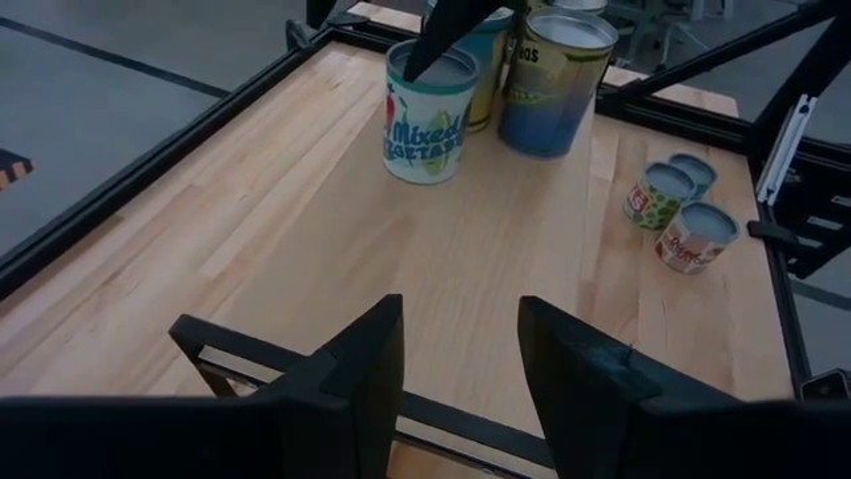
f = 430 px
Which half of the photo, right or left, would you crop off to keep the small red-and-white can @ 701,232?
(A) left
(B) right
(A)
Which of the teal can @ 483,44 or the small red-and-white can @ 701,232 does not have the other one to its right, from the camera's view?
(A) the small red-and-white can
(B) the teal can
(A)
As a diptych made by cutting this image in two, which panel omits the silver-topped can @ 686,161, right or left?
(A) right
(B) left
(B)
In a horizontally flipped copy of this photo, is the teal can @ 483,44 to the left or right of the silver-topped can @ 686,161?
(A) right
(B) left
(A)
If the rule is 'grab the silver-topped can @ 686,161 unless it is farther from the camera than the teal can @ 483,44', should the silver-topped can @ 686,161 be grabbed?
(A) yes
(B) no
(B)
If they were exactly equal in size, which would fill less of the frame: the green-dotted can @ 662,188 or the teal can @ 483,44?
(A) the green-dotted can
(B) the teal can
(A)
